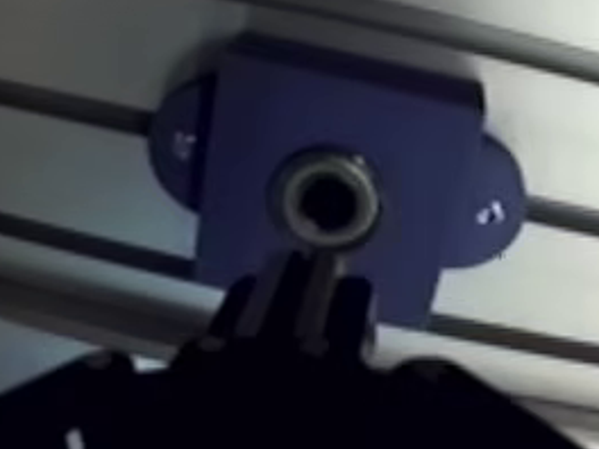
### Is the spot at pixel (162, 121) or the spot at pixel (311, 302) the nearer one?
the spot at pixel (311, 302)

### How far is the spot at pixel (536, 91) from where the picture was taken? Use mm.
around 252 mm

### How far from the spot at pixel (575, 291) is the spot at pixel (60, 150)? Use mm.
around 180 mm

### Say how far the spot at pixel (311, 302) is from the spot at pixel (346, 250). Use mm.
around 102 mm

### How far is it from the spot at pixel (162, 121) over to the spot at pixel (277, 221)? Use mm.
around 48 mm

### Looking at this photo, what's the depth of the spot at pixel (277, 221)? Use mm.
around 255 mm

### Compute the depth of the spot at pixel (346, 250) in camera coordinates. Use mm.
around 256 mm

